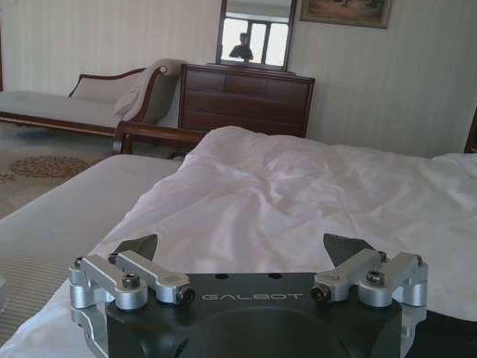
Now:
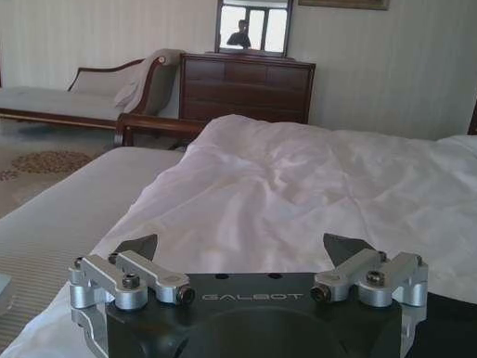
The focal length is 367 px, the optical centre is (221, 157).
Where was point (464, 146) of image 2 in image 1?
[458, 164]
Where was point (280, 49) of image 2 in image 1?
[281, 63]
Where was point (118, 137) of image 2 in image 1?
[116, 145]
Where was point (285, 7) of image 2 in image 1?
[286, 22]
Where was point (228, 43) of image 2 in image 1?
[230, 55]
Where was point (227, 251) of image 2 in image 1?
[221, 260]
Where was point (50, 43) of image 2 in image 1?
[53, 49]
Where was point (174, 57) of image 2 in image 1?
[175, 68]
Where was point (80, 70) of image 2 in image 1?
[81, 76]
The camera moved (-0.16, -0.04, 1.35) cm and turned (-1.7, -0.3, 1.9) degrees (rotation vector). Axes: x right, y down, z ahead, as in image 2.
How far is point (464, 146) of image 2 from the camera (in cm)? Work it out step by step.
Match in image 1: (458, 164)
Lens distortion: small
Without the rotation = (458, 164) rotated by (1.7, 0.3, -1.9) degrees = (461, 145)
Shift in x = 461 - 464 = -3 px, too small to triangulate
Depth ~ 152.6 cm
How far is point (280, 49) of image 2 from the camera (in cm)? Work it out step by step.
Match in image 1: (281, 63)
Lens distortion: small
Without the rotation = (281, 63) rotated by (1.7, 0.3, -1.9) degrees = (280, 49)
Shift in x = 280 - 280 = 0 px, too small to triangulate
Depth ~ 344.4 cm
